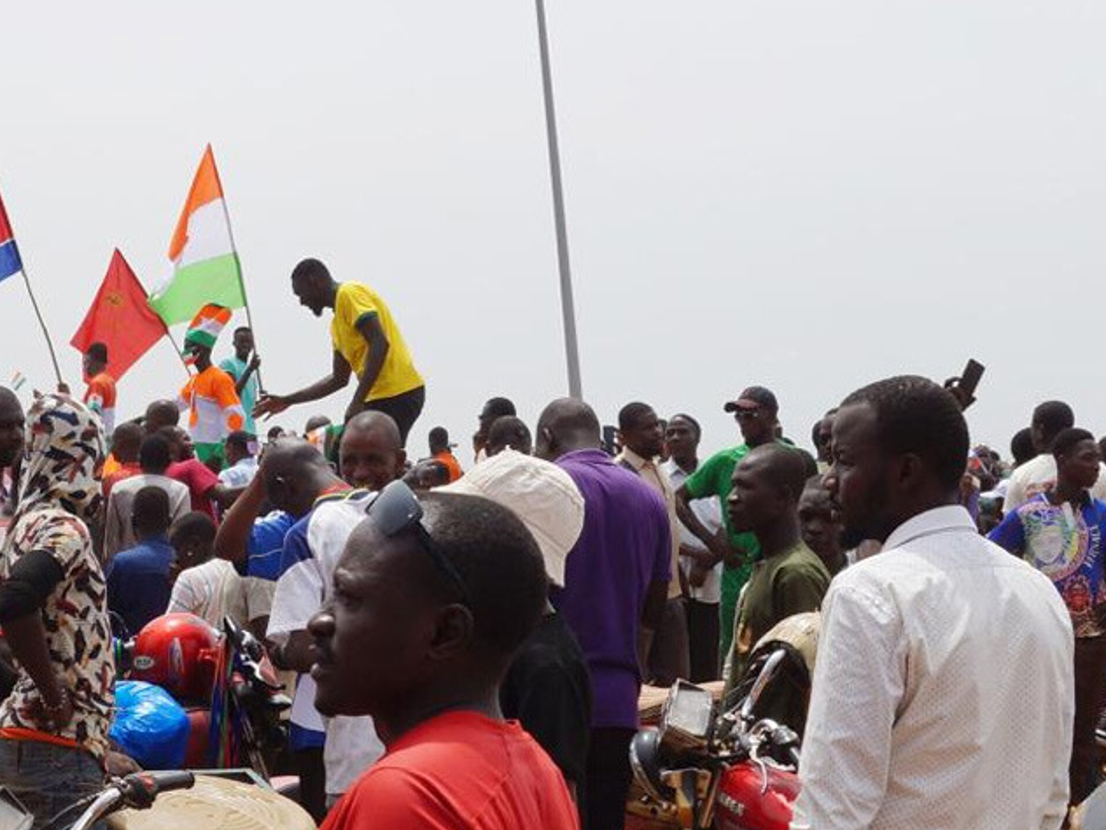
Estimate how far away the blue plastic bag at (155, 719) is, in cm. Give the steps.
Endpoints: (149, 682), (149, 770)
True size ≈ 33.2 cm
Apparent size = 770 - 682 = 88 px
Focal length ≈ 2050 px
Depth = focal length * true size / apparent size = 2050 * 33.2 / 88 = 773.4 cm
